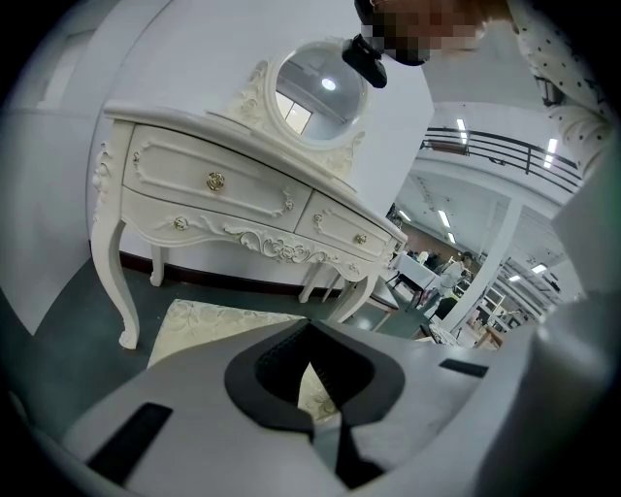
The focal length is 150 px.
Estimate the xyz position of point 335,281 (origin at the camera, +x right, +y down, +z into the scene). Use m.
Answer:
(0.205, 0.266, 1.135)

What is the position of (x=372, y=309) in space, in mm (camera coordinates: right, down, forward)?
(659, 639, 1412)

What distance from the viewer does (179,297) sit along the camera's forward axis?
60.1 cm

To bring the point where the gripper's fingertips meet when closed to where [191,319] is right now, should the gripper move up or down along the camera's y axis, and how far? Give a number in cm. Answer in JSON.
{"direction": "down", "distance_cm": 7.9}

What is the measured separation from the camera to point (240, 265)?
2.639ft

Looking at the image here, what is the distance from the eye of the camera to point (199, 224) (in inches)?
9.60

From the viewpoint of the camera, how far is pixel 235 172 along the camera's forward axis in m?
0.234

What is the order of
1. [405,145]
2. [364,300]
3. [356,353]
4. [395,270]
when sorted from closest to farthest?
1. [356,353]
2. [364,300]
3. [405,145]
4. [395,270]

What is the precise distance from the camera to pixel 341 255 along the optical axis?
452 mm

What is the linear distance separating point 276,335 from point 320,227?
325 millimetres

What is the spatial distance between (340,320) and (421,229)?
6.017 m

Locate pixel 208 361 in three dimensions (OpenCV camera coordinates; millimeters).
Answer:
(-47, 53, 50)

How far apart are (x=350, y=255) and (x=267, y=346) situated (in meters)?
0.427

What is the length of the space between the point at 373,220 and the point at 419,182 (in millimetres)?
4586

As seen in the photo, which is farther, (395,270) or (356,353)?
(395,270)

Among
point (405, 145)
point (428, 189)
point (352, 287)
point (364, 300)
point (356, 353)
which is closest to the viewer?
point (356, 353)

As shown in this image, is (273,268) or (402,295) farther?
(402,295)

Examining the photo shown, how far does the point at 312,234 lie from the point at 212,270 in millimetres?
680

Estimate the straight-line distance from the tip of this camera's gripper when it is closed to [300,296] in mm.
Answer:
988

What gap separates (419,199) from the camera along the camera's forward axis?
12.835 feet

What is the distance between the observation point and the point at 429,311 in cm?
214.7

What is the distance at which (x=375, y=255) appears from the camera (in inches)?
19.72

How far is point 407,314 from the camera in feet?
5.911

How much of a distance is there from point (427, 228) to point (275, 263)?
20.213 feet

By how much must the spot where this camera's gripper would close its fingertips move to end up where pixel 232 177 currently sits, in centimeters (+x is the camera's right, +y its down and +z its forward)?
(-14.8, -18.4, 12.6)

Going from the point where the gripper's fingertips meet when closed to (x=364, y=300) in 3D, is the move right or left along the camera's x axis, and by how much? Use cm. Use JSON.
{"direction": "right", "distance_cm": 25.3}

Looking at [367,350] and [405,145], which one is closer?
[367,350]
